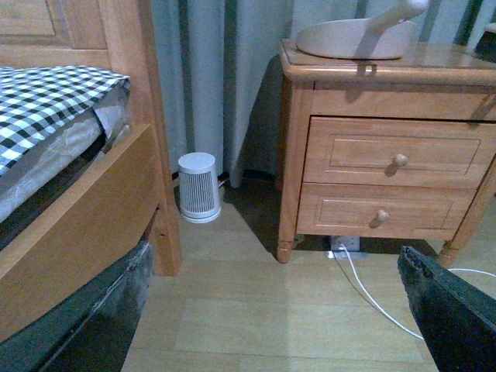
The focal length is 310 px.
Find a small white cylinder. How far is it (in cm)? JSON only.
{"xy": [198, 189], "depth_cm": 93.6}
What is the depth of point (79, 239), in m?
0.346
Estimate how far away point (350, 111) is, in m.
0.587
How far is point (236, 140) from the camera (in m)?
1.026
